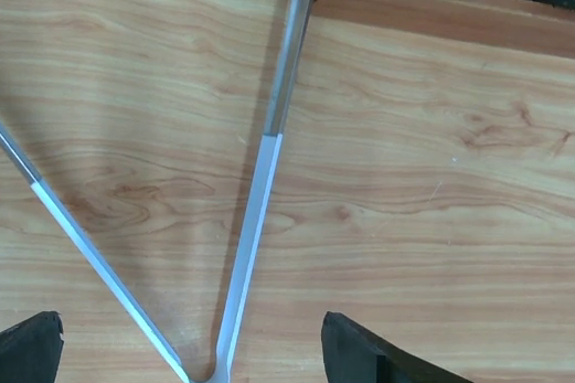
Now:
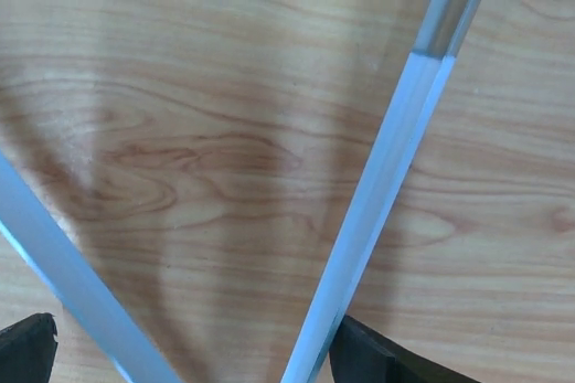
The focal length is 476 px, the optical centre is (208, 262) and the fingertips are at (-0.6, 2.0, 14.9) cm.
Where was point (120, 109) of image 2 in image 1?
[117, 166]
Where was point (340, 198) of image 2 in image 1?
[236, 209]
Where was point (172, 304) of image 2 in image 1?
[149, 280]
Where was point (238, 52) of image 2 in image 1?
[178, 136]
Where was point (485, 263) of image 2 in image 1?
[312, 239]
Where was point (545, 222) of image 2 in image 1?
[335, 215]
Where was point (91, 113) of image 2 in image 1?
[100, 169]
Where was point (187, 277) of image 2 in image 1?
[156, 262]
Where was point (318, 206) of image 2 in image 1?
[225, 214]
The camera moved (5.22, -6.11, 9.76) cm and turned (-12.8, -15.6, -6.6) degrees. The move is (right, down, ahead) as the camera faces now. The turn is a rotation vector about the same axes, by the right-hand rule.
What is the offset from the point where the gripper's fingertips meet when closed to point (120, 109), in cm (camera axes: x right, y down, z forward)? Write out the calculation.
In image 1: (117, 166)
Lens distortion: small
Without the rotation = (117, 166) rotated by (12.8, 15.6, 6.6) degrees = (265, 47)
Parallax in x = 265 − 120 = 145 px
Pixels from centre = 265 − 208 = 57 px
Depth = (focal length × move right − pixels from centre × move ahead) / parallax = (476 × 5.22 − 57 × 9.76) / 145 = (2484.72 − 556.32) / 145 = 1928.4 / 145 = 13.3 cm
Right of the camera = (x − centre x) × depth / focal length = (120 − 208) × 13.3 / 476 = -2.5 cm
Down from the camera = (y − centre y) × depth / focal length = (109 − 262) × 13.3 / 476 = -4.3 cm
From the fingertips = (right, down, depth) − fingertips = (-2.5, -4.3, 13.3) − (-0.6, 2.0, 14.9) = (-1.9, -6.3, -1.6) cm
Would the fingertips close on that exact spot? no
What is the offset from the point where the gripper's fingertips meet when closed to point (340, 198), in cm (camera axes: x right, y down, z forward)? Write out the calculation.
In image 1: (236, 209)
Lens distortion: small
Without the rotation = (236, 209) rotated by (12.8, 15.6, 6.6) degrees = (391, 102)
Parallax in y = 102 − 198 = -96 px
Pixels from centre = 102 − 262 = -160 px
Depth = (focal length × move down − pixels from centre × move ahead) / parallax = (476 × (-6.11) − (-160) × 9.76) / (-96) = (-2908.36 − (-1561.6)) / (-96) = -1346.76 / (-96) = 14.0 cm
Right of the camera = (x − centre x) × depth / focal length = (340 − 208) × 14.0 / 476 = 3.9 cm
Down from the camera = (y − centre y) × depth / focal length = (198 − 262) × 14.0 / 476 = -1.9 cm
From the fingertips = (right, down, depth) − fingertips = (3.9, -1.9, 14.0) − (-0.6, 2.0, 14.9) = (4.5, -3.9, -0.9) cm
Would the fingertips close on that exact spot? no
